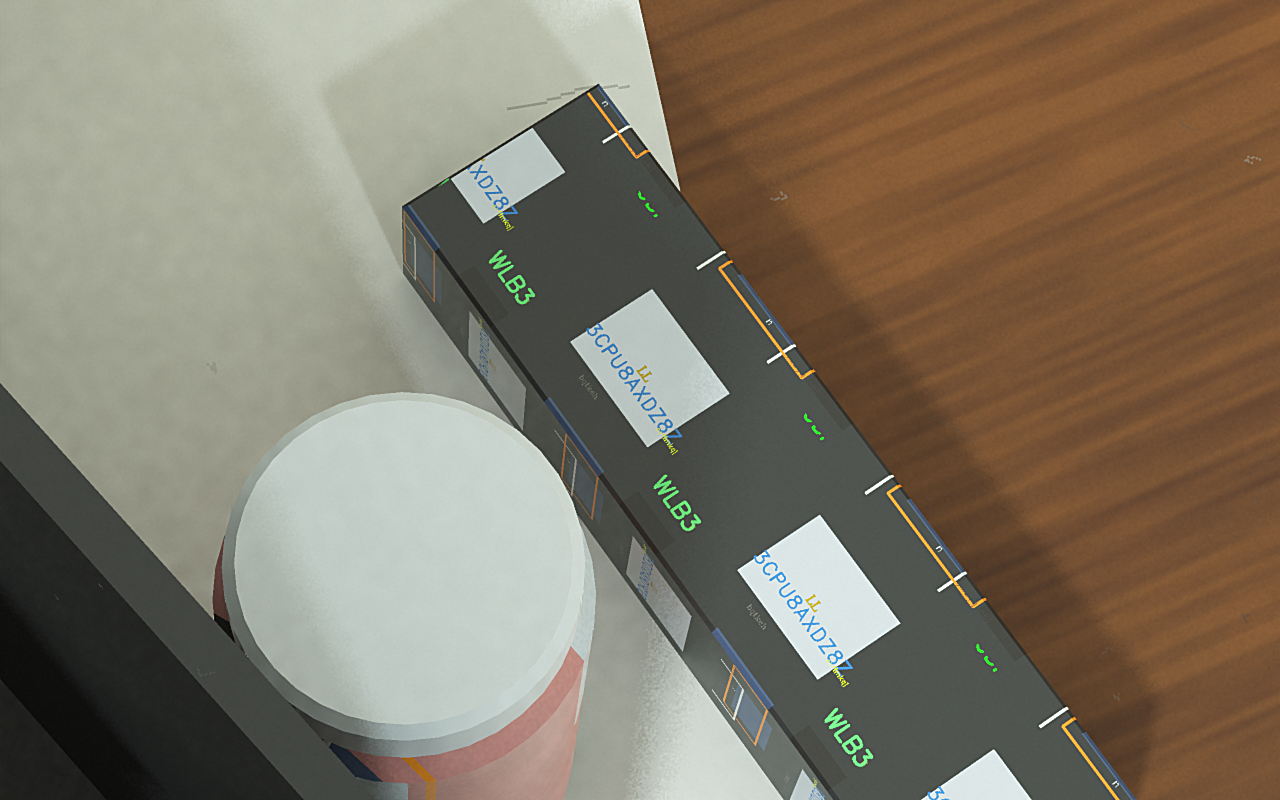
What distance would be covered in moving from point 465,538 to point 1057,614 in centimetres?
17.2

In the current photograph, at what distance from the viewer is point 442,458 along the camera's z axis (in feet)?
1.861

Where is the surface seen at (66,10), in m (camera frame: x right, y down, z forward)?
(-0.113, -0.077, 0.724)

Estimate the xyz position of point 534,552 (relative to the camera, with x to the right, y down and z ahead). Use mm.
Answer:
(-16, 23, 563)

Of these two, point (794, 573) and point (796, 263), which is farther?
point (796, 263)

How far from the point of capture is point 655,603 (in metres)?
0.680

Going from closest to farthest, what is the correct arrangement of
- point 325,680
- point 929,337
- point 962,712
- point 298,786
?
point 298,786 → point 325,680 → point 962,712 → point 929,337

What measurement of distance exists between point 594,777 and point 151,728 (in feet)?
0.529

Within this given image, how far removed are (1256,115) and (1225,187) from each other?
0.056 ft

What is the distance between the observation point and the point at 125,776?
61.3 cm

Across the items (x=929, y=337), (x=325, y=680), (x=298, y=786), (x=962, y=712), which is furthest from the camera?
(x=929, y=337)

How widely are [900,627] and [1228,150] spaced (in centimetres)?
13.7

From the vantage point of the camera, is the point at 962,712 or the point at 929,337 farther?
the point at 929,337

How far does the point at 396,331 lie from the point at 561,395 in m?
0.054

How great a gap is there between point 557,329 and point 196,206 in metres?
0.086

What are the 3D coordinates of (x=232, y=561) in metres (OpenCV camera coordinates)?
(-0.062, 0.025, 0.560)

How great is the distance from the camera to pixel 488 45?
72.7cm

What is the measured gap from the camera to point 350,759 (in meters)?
0.569

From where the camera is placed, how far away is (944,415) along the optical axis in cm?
70.9

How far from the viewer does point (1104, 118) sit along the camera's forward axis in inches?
28.78

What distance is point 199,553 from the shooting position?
0.690 meters

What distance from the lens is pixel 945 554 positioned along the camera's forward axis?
0.660 metres

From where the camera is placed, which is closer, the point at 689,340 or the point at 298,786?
the point at 298,786
